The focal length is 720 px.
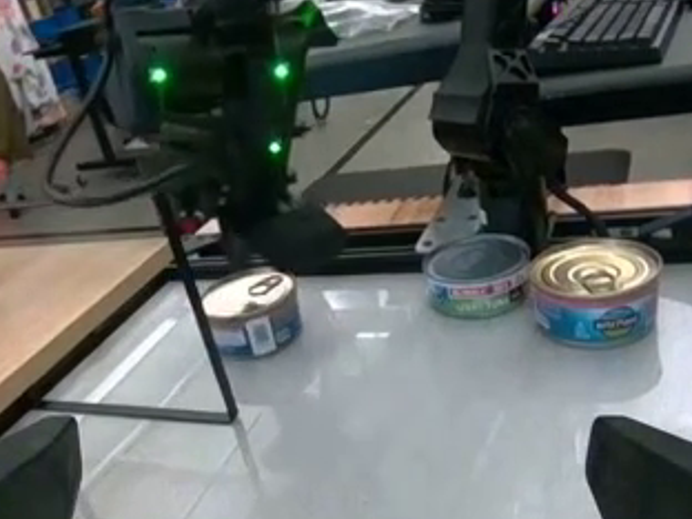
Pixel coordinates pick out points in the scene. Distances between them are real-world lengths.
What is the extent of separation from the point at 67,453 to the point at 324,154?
149.85 inches

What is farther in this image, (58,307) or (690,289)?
(690,289)

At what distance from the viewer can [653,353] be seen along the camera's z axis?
48.8 centimetres

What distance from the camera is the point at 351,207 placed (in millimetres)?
848

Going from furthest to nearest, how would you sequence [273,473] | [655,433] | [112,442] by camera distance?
[112,442] > [273,473] > [655,433]

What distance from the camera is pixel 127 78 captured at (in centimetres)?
44.5

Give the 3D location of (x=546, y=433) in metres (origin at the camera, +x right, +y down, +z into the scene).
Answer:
(0.119, 0.105, 0.437)

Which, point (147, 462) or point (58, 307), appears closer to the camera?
point (58, 307)

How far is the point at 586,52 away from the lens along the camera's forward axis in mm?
906

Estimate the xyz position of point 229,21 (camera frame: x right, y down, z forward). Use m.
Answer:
(-0.074, -0.148, 0.457)

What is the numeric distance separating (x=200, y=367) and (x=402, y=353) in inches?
6.64

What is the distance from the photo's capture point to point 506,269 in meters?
0.581

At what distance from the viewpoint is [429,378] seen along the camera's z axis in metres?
0.513

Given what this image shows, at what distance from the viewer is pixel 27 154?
4.407 meters

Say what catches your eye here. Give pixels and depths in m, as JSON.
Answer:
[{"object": "tin", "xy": [251, 313], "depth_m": 0.574}]

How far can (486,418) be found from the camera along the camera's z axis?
46.0 cm

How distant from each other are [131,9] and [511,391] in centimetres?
34.4

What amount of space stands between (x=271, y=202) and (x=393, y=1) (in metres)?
0.733
